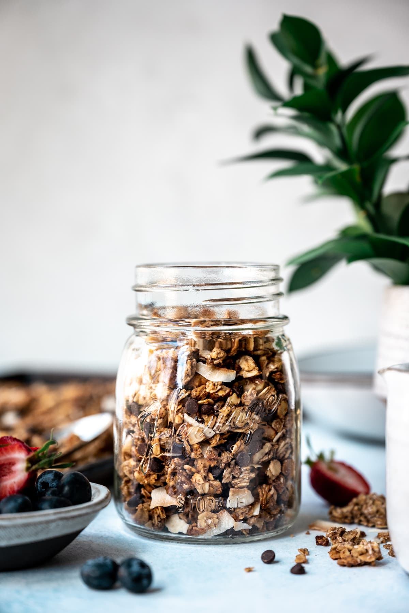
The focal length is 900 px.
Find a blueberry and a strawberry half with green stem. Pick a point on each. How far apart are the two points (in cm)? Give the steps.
Blueberry: at (99, 573), depth ≈ 36.5 cm
Strawberry half with green stem: at (335, 478), depth ≈ 46.1 cm
Difference across the image ≈ 11.1 cm
Depth difference = 46.1 - 36.5 = 9.6 cm
Distance = √(difference across the image² + depth difference²) = √(11.1² + 9.6²) = 14.7 cm
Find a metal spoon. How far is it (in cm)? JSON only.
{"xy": [85, 429], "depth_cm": 52.1}
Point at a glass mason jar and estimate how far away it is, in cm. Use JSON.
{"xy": [208, 407], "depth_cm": 39.8}
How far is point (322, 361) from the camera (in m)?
0.690
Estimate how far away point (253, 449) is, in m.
0.403
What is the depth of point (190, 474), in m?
0.399
